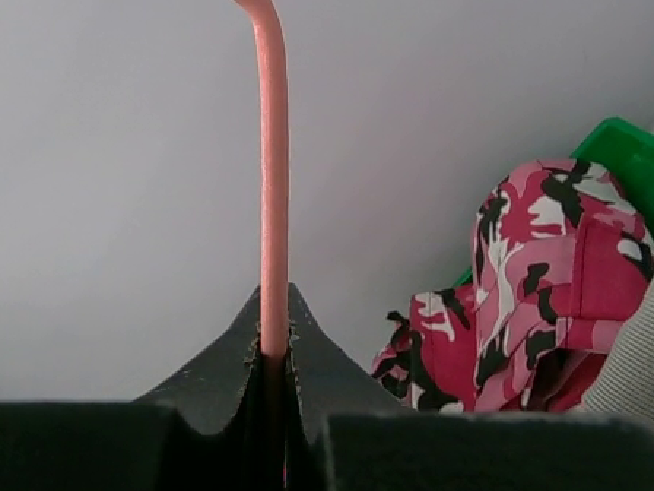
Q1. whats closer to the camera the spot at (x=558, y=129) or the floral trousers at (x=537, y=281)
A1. floral trousers at (x=537, y=281)

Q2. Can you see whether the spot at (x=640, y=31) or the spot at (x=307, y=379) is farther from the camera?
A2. spot at (x=640, y=31)

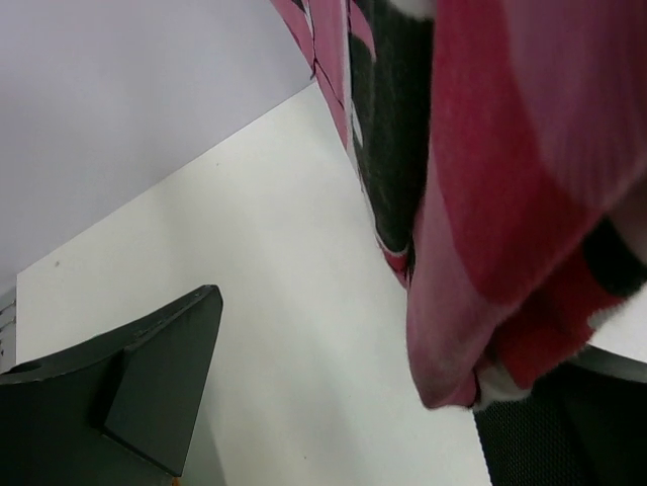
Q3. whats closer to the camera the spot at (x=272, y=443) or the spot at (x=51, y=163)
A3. spot at (x=272, y=443)

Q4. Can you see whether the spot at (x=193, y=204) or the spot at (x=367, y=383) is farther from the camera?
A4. spot at (x=193, y=204)

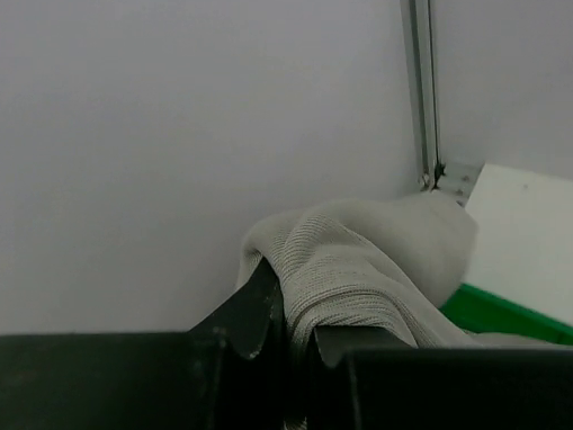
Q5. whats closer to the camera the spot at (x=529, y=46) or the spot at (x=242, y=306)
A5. spot at (x=242, y=306)

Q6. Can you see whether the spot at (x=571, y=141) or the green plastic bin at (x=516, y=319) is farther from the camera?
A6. spot at (x=571, y=141)

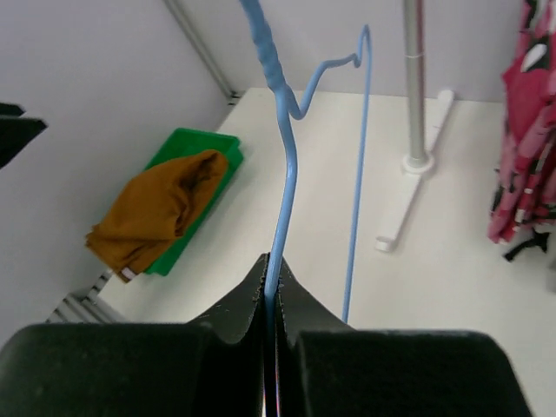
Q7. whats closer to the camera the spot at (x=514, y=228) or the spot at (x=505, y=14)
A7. spot at (x=514, y=228)

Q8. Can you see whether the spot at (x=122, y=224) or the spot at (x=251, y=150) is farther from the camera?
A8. spot at (x=251, y=150)

